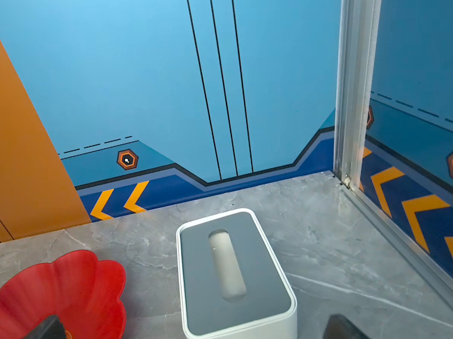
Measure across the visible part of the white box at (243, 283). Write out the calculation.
True size ≈ 12.3 cm
Edge pixels: (180, 301), (283, 273)
Apparent size = √((283 - 180)² + (301 - 273)²) = 107 px
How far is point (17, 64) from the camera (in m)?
0.455
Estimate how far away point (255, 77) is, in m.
0.484
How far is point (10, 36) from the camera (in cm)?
43.4
